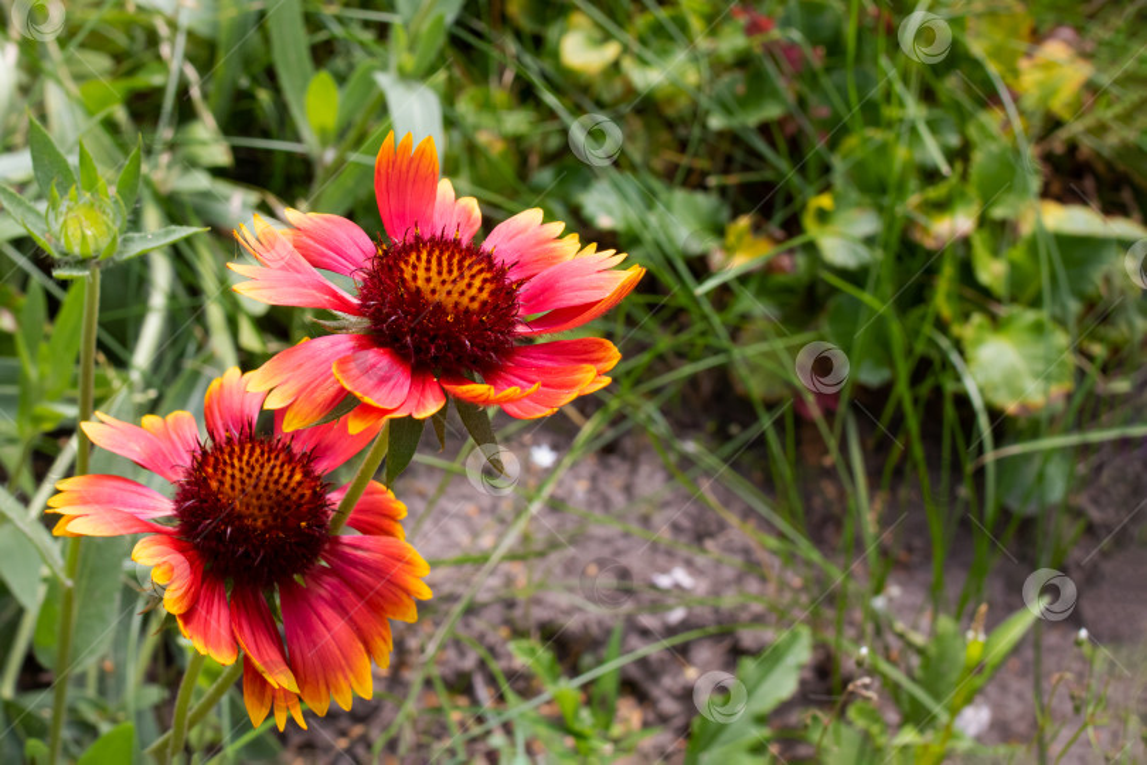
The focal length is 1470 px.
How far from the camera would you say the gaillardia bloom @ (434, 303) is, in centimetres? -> 25.7 centimetres
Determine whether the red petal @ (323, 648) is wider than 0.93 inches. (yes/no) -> no
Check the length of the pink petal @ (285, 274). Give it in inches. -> 1.0 inches
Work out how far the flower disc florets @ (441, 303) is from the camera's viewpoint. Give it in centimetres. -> 25.7 centimetres
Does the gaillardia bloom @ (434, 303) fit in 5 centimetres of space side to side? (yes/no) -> no
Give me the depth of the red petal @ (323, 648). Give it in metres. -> 0.272 metres
